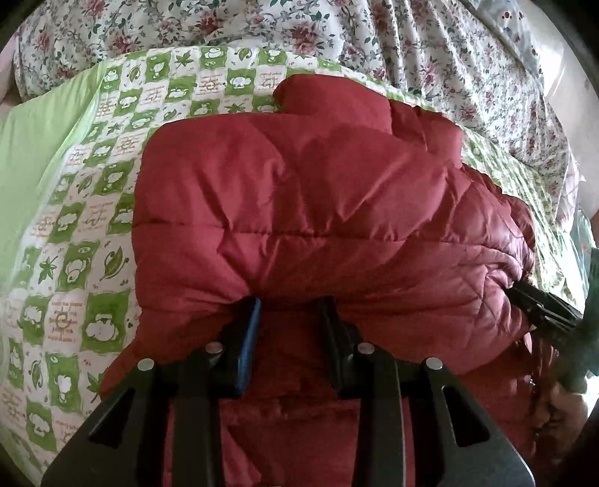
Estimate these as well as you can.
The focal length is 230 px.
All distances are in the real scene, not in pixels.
Judging from the image, how far is the point at (270,337) from the point at (446,133)?
Answer:
31.9 cm.
Estimate the true distance between the point at (122,140) and the point at (198,358).
Answer:
26.3 cm.
From this vantage point, how far off is the point at (333,363)?
Answer:
7.7 cm.
Compare the depth of the point at (446,133) and the point at (270,337). Which is farther?
Answer:
The point at (446,133).
Which has the larger depth value, the point at (346,257) or the point at (122,140)?
Answer:
The point at (122,140).
Given 15 cm, is the point at (198,358) nearer the camera than that? Reply YES or NO.
Answer:
YES.
